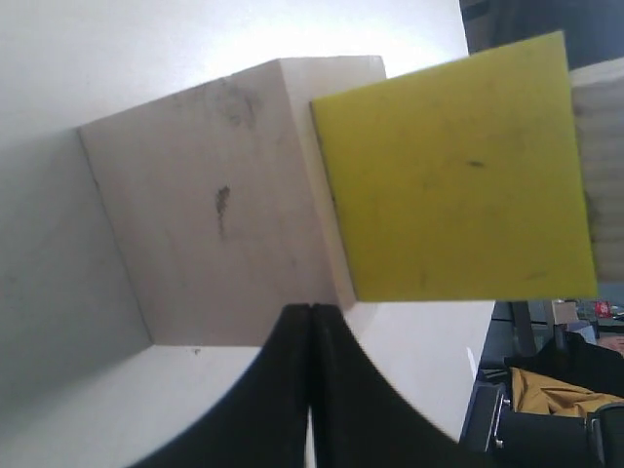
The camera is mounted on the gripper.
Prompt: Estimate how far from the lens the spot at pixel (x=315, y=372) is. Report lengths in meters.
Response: It's about 0.09 meters away.

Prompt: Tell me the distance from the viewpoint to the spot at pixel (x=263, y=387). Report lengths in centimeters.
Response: About 8 centimeters.

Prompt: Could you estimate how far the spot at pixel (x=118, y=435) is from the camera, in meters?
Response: Estimated at 0.16 meters.

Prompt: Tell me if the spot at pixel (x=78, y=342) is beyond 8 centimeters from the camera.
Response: yes

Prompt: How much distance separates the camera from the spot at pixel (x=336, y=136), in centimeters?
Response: About 13 centimeters.

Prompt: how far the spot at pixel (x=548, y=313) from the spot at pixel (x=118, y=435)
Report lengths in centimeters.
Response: It comes to 182 centimeters.

